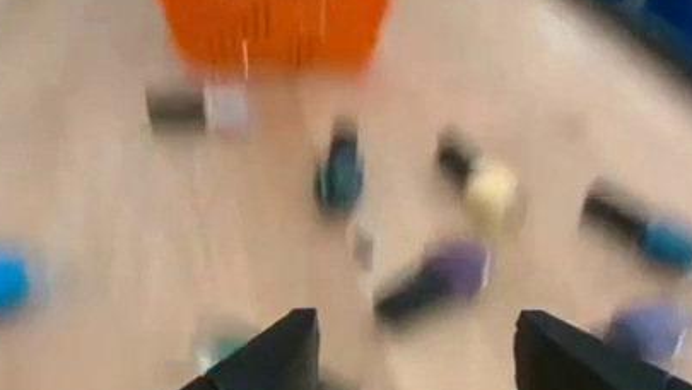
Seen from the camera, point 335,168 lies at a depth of 28 cm.
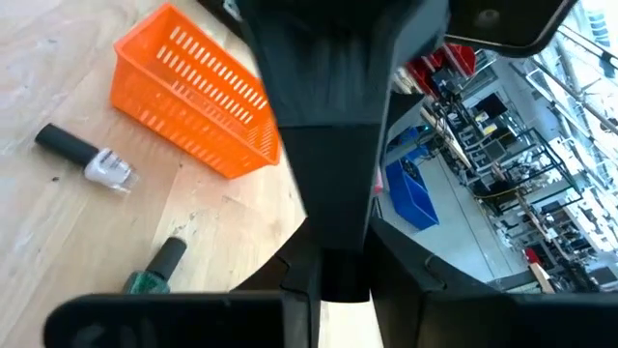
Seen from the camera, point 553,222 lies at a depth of 471 cm.
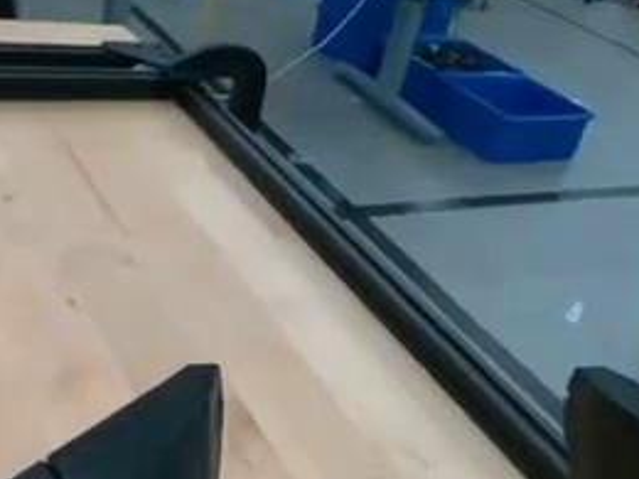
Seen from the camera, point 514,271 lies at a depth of 235 cm.
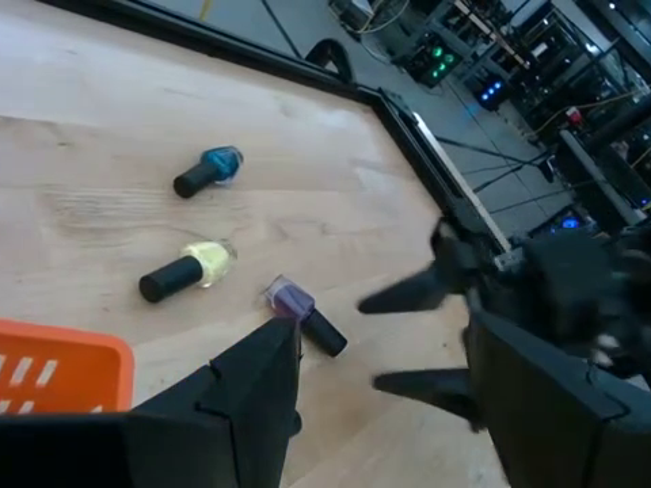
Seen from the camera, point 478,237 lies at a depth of 29 cm.
